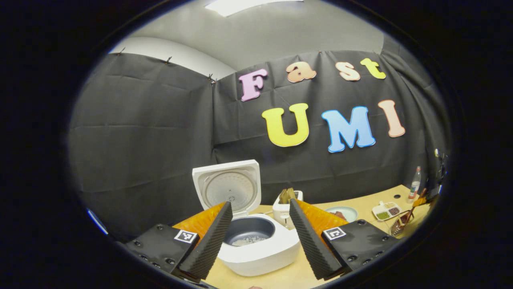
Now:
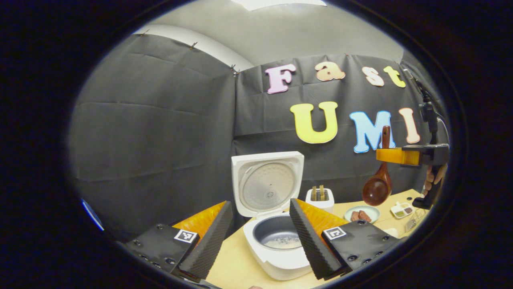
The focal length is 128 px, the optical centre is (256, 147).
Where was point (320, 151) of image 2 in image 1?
[294, 153]
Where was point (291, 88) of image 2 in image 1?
[262, 93]
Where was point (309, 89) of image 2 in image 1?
[280, 92]
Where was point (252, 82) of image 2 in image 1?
[227, 91]
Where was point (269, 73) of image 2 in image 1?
[242, 80]
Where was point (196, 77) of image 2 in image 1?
[173, 92]
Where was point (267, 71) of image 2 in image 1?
[240, 78]
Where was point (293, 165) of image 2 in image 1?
[249, 172]
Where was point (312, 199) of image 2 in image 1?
[280, 202]
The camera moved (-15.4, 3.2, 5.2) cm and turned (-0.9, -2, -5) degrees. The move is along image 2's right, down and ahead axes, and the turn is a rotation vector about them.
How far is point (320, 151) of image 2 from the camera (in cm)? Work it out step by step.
In image 1: (294, 153)
Lens distortion: too large to triangulate
Depth by eye ≈ 80.1 cm
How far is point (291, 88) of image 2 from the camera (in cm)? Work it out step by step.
In image 1: (262, 93)
Lens distortion: too large to triangulate
Depth by eye ≈ 92.6 cm
